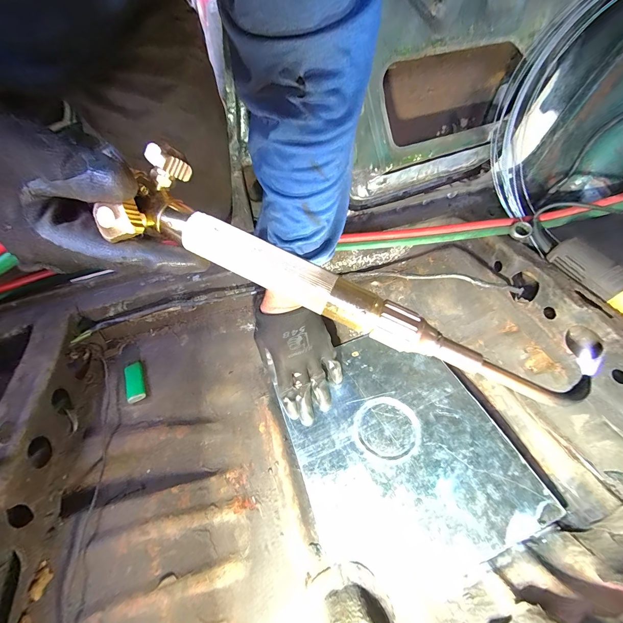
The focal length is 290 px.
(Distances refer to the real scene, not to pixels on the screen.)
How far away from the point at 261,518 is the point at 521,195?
0.652 metres

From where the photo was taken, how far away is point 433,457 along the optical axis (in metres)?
0.387

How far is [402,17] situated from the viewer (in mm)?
369

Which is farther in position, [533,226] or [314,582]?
[533,226]

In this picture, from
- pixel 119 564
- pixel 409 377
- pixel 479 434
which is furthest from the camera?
pixel 409 377

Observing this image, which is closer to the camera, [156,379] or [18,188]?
[18,188]

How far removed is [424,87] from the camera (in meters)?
0.573

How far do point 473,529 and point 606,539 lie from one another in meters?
0.128

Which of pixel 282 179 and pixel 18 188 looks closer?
pixel 18 188

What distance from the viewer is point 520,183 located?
529 millimetres

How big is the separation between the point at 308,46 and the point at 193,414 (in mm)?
432

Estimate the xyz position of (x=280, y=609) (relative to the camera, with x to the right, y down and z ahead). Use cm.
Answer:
(-3.2, 30.5, 30.0)

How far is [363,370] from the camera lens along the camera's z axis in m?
0.483

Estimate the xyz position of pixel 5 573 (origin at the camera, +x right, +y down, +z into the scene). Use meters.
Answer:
(-0.299, 0.255, 0.286)

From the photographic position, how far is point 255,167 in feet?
1.119

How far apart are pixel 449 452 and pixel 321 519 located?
0.185m

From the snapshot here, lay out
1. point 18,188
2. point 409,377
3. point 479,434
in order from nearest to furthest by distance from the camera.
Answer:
point 18,188
point 479,434
point 409,377

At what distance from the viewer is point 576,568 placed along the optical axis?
11.56 inches

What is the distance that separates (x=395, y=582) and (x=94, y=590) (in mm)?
297

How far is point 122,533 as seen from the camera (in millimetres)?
296

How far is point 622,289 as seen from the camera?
1.265 feet

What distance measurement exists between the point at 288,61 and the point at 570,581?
53.5 cm

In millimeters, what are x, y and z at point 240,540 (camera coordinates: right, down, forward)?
(-80, 258, 330)
